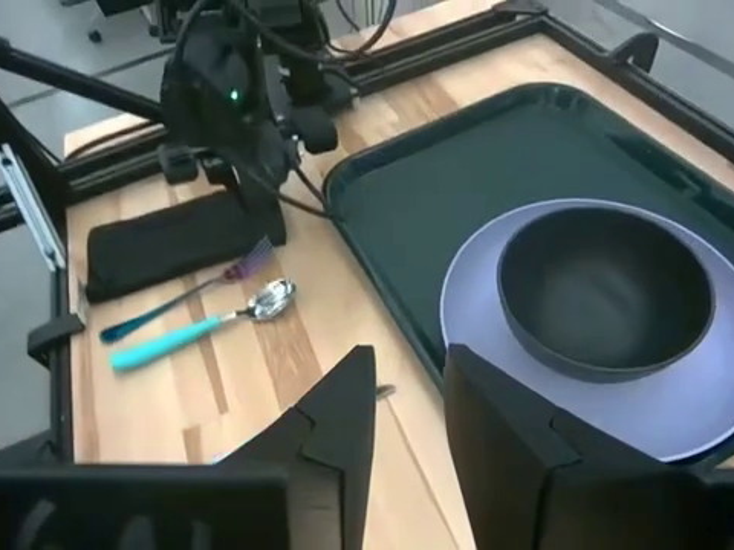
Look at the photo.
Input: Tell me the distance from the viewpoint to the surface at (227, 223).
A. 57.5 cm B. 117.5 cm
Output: A
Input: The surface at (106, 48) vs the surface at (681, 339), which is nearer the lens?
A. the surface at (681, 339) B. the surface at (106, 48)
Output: A
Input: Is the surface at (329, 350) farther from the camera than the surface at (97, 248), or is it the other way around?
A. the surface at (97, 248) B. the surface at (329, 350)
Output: A
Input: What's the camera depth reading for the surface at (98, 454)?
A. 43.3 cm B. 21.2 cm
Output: A
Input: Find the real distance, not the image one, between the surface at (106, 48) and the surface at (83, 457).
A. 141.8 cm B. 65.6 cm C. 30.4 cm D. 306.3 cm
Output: D
